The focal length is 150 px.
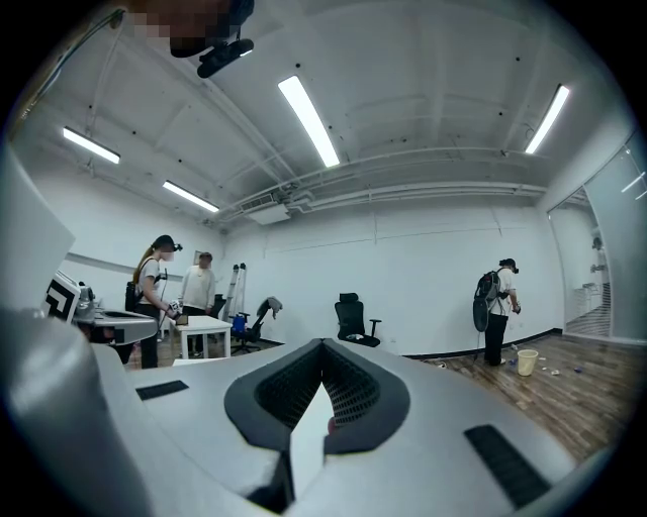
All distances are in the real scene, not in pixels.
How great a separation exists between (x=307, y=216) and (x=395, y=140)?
229.1 centimetres

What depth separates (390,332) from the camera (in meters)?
2.27

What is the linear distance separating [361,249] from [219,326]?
2409mm

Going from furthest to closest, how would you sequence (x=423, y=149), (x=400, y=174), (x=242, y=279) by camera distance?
1. (x=242, y=279)
2. (x=400, y=174)
3. (x=423, y=149)

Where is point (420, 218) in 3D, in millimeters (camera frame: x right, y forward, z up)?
(1715, 2418, 800)

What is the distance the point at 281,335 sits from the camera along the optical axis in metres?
2.93

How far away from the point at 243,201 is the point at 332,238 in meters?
2.01

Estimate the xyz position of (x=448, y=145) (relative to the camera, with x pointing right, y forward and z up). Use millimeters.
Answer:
(2306, 1937, 2187)

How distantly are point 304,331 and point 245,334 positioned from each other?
1096 mm

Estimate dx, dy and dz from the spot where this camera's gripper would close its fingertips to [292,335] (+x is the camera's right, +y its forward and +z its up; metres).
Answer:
(-0.629, 2.741, -1.404)

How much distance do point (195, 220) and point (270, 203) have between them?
2.39m

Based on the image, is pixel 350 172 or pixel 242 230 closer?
pixel 350 172

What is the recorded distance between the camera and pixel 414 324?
215.4 cm

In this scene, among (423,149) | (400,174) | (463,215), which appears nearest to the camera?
(423,149)

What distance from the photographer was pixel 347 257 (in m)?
2.77

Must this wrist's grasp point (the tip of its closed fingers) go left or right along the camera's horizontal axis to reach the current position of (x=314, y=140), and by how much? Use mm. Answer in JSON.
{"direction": "left", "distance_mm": 101}

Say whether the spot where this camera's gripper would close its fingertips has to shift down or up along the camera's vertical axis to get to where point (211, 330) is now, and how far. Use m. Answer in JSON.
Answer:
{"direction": "down", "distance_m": 0.638}

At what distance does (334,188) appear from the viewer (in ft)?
9.73

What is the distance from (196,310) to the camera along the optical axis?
204.3cm

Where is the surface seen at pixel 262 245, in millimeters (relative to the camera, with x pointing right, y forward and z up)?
(-1518, 3555, 420)

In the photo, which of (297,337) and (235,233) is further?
(235,233)

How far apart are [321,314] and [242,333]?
1.43 metres

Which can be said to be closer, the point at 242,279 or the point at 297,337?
the point at 297,337

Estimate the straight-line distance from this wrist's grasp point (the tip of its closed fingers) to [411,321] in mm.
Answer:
2669

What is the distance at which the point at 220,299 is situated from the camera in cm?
299.9

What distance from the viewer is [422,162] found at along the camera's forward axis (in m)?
2.02

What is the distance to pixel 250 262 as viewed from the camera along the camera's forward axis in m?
3.59
